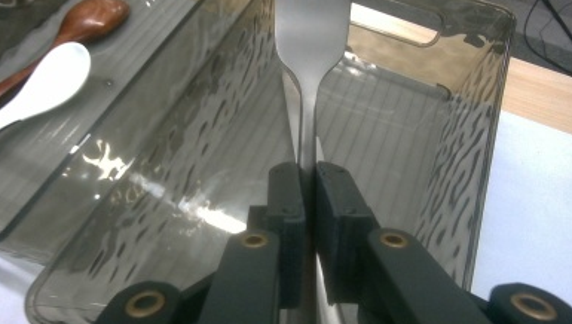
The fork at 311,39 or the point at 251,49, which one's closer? The fork at 311,39
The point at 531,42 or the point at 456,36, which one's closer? The point at 456,36
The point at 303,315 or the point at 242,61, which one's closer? The point at 303,315
